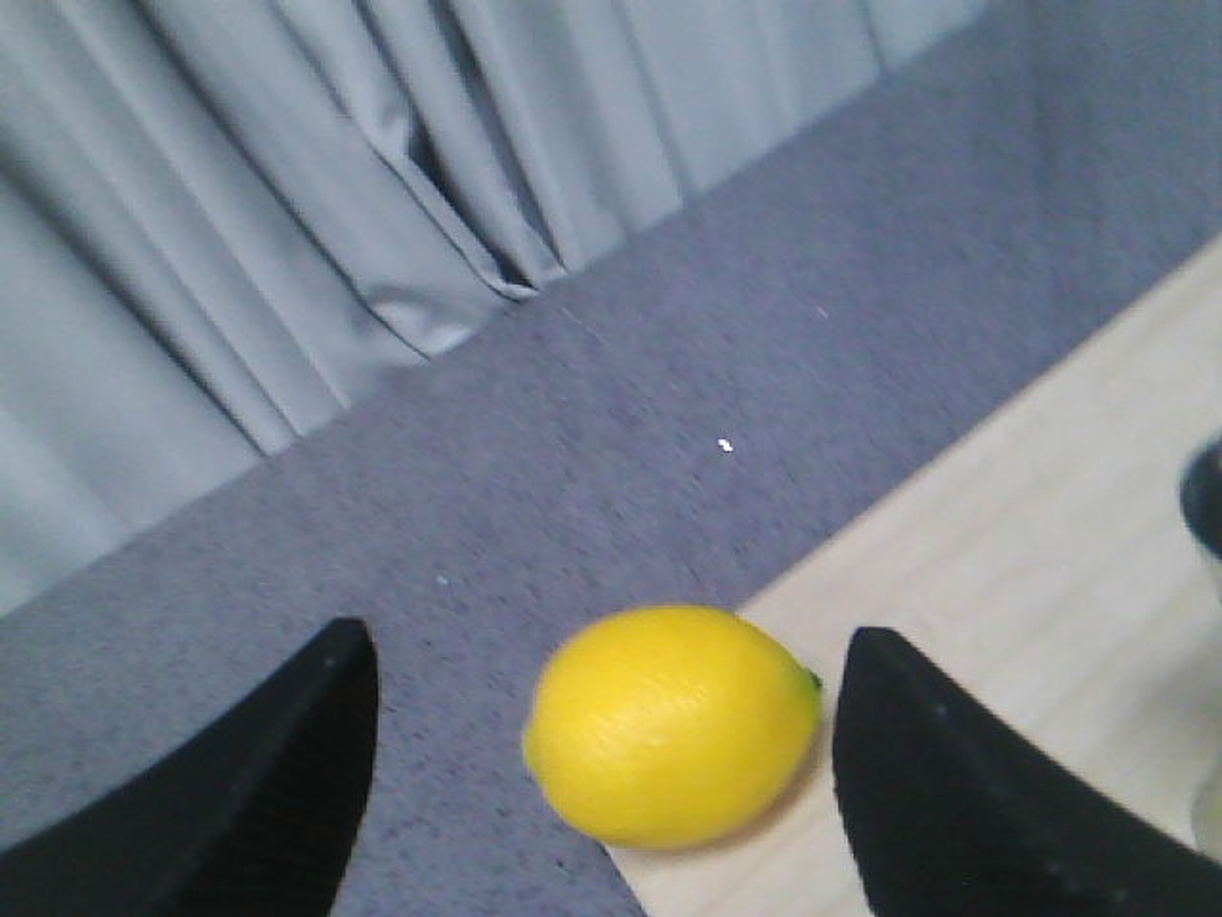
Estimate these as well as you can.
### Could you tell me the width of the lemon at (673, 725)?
8.4 centimetres.

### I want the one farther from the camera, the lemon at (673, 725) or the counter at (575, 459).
The counter.

